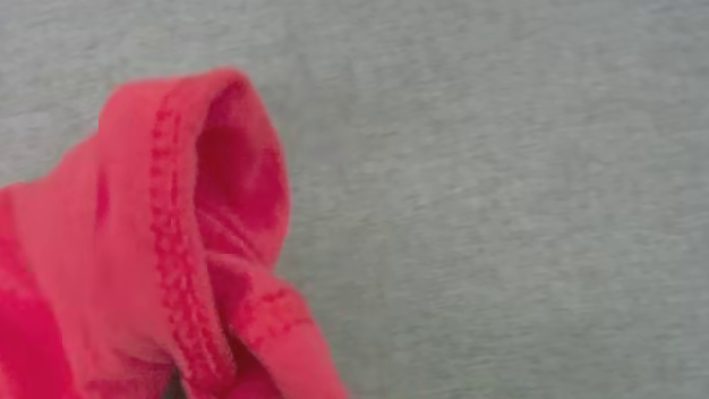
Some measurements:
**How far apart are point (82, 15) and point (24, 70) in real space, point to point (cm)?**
3.0 centimeters

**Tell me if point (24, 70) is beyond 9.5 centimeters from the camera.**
yep

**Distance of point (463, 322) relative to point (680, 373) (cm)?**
5.6 centimeters

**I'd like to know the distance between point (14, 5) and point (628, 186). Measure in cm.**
21.8 centimeters

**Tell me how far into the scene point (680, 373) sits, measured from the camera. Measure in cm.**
16.7 centimeters

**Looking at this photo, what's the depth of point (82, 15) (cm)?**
19.7 centimeters

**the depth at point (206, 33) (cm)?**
19.5 centimeters

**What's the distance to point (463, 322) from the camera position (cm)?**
17.0 centimeters

